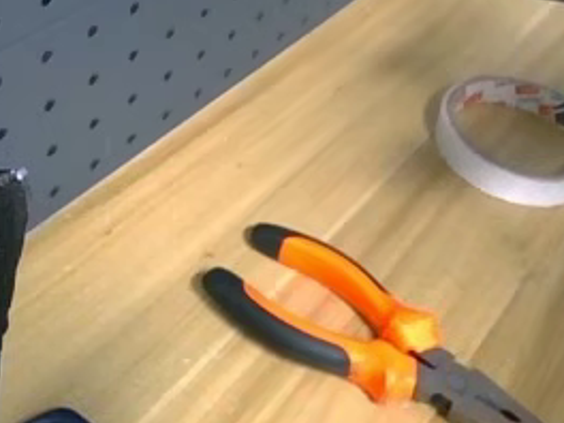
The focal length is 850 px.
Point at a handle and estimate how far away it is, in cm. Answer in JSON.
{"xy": [377, 366], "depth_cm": 30.3}
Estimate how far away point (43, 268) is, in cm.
33.2
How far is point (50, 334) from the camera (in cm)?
30.9
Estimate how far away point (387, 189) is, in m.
0.387
